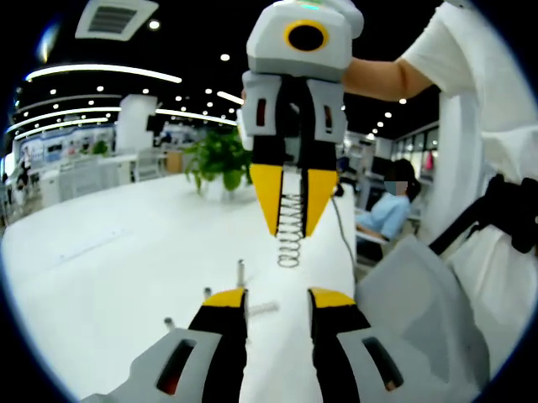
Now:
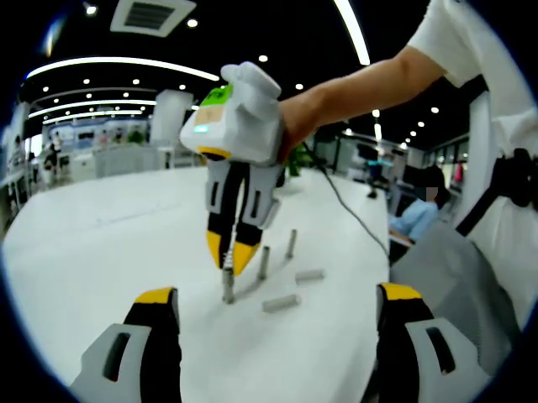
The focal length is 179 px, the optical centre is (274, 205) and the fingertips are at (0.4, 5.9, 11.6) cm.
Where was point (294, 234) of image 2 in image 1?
[242, 265]
